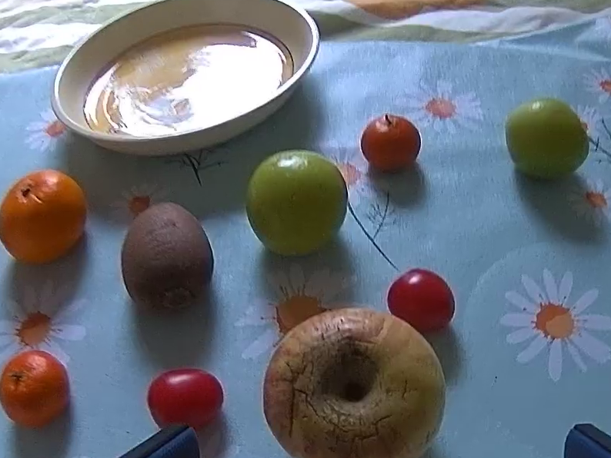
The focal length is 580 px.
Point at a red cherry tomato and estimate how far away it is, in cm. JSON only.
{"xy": [419, 297], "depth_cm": 27.7}
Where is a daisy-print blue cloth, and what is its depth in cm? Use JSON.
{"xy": [608, 290], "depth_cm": 31.0}
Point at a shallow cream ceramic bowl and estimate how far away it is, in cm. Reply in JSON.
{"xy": [262, 13], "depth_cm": 41.8}
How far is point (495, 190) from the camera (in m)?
0.35
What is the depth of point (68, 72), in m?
0.37
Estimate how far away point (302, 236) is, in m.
0.29
